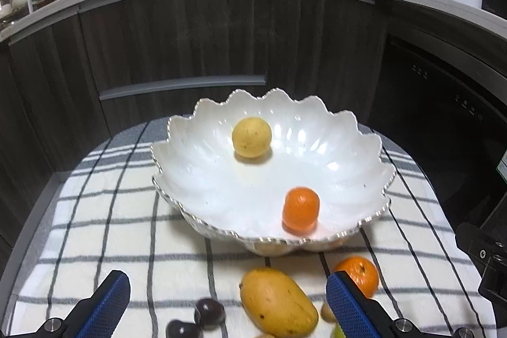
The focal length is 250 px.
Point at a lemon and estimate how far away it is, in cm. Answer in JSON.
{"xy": [252, 134], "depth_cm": 31.2}
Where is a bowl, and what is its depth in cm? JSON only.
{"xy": [229, 196], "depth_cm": 30.4}
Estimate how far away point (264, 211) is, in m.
0.286
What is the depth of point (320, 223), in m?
0.266
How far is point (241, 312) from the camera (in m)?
0.211
